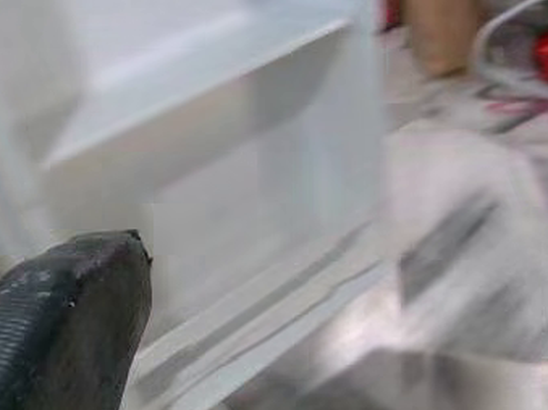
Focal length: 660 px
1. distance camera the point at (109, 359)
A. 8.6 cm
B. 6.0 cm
A. 8.6 cm
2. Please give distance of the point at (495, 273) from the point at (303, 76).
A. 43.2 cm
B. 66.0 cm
B. 66.0 cm
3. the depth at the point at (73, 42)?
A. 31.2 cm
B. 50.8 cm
B. 50.8 cm
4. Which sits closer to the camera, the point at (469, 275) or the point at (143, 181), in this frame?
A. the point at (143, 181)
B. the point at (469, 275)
A. the point at (143, 181)
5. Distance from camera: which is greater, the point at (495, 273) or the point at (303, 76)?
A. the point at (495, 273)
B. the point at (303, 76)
A. the point at (495, 273)
